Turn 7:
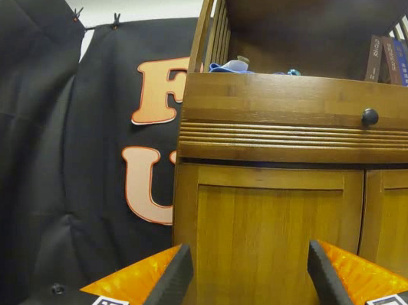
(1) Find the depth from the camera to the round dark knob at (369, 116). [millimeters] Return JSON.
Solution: {"answer_mm": 299}
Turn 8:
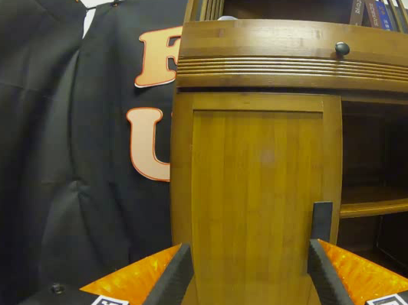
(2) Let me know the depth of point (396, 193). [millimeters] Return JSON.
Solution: {"answer_mm": 445}
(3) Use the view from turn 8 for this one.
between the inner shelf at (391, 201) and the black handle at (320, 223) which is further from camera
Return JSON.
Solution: {"answer": "inner shelf"}
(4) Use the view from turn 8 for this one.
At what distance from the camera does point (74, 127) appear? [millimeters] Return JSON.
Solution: {"answer_mm": 968}
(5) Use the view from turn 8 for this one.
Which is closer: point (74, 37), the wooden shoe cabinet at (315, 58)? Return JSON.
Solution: {"answer": "wooden shoe cabinet at (315, 58)"}
